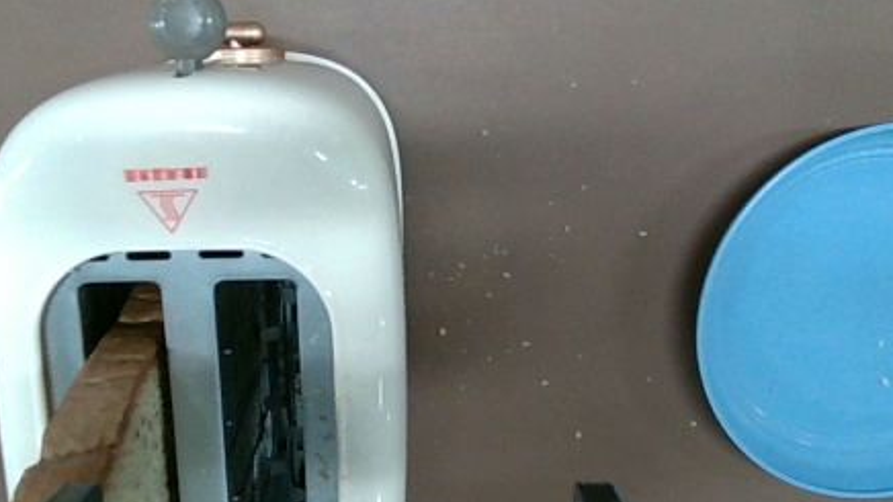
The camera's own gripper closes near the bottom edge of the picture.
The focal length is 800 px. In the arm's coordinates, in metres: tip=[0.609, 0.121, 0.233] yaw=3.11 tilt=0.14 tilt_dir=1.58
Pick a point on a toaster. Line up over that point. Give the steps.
Toaster: pixel (224, 179)
Going straight down, the gripper lands at: (356, 342)
Offset right in the image ≈ -0.037 m
Offset up in the image ≈ 0.052 m
Image right, in the arm's axes = (cos(yaw), sin(yaw)) = (cos(3.11), sin(3.11)) = (-1.000, 0.032)
Image up, in the arm's axes = (-sin(yaw), cos(yaw)) = (-0.032, -1.000)
Move = offset right × image right + offset up × image up = -0.037 × (-1.000, 0.032) + 0.052 × (-0.032, -1.000) = (0.035, -0.053) m
Target = tip + move = (0.609, 0.121) + (0.035, -0.053) = (0.644, 0.068) m
Distance to move = √(0.035² + (-0.053)²) = 0.064 m
Lined up before moving (within 0.02 m)? 0.064 ≥ 0.02, so no
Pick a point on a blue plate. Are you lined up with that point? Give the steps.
Blue plate: pixel (869, 308)
Going straight down, the gripper lands at: (356, 342)
Offset right in the image ≈ 0.262 m
Offset up in the image ≈ -0.056 m (measured in the arm's xy plane; from this camera angle, the point appears above the landing spot)
Image right, in the arm's axes = (cos(yaw), sin(yaw)) = (cos(3.11), sin(3.11)) = (-1.000, 0.032)
Image up, in the arm's axes = (-sin(yaw), cos(yaw)) = (-0.032, -1.000)
Move = offset right × image right + offset up × image up = 0.262 × (-1.000, 0.032) + (-0.056) × (-0.032, -1.000) = (-0.260, 0.064) m
Target = tip + move = (0.609, 0.121) + (-0.260, 0.064) = (0.349, 0.185) m
Distance to move = √((-0.260)² + 0.064²) = 0.268 m
Lined up (within 0.02 m)? 0.268 ≥ 0.02, so no
